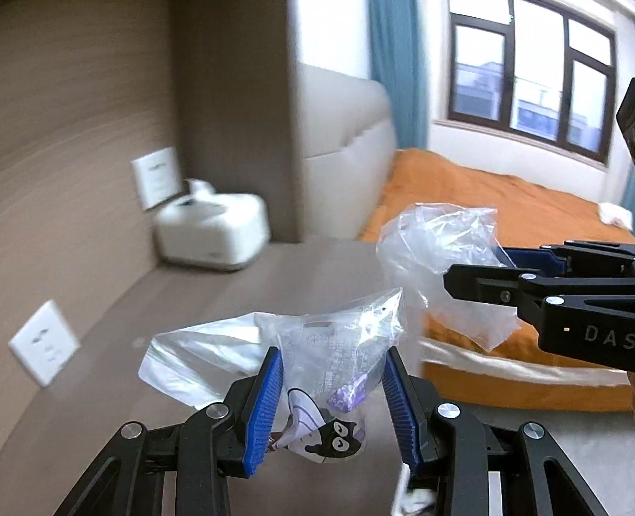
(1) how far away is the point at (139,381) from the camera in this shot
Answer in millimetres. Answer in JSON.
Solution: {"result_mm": 266}
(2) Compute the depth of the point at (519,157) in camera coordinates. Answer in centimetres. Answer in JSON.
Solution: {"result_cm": 190.5}
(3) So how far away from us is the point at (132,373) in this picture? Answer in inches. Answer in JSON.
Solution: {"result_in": 10.8}
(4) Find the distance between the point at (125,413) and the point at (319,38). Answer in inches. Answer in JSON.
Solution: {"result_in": 62.2}
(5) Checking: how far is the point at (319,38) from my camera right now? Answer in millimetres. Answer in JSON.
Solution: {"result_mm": 1169}
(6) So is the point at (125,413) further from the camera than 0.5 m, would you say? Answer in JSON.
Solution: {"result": false}
